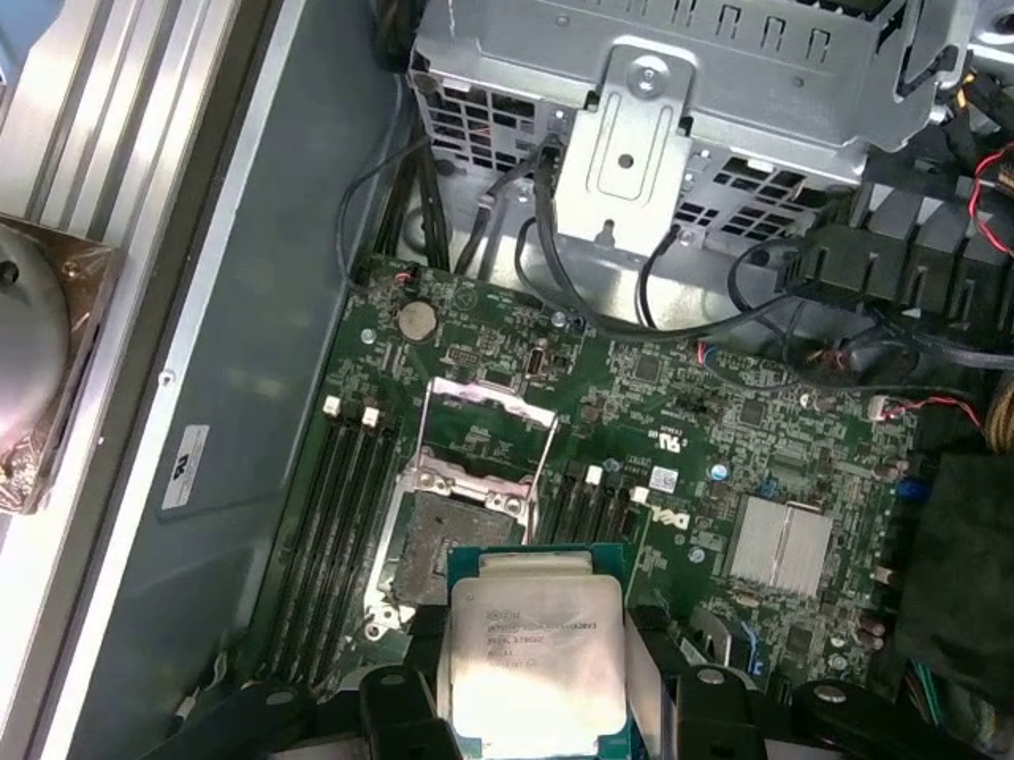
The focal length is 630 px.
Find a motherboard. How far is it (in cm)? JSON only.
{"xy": [477, 420], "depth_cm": 32.8}
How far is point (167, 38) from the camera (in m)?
0.375
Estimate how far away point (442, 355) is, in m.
0.331
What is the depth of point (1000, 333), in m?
0.253
